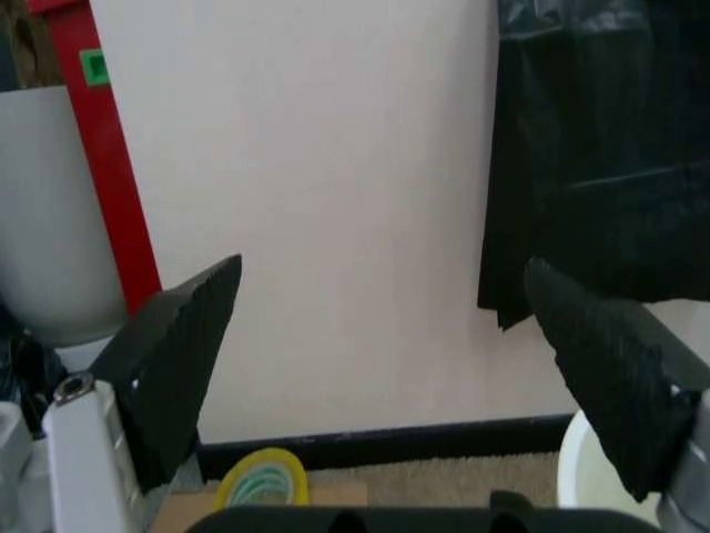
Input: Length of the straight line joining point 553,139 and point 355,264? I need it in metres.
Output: 0.264
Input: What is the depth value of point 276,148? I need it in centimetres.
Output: 45.9
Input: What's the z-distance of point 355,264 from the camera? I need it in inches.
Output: 19.9
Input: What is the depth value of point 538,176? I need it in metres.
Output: 0.405
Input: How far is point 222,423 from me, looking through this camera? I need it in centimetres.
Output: 59.4
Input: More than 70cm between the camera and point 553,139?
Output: No
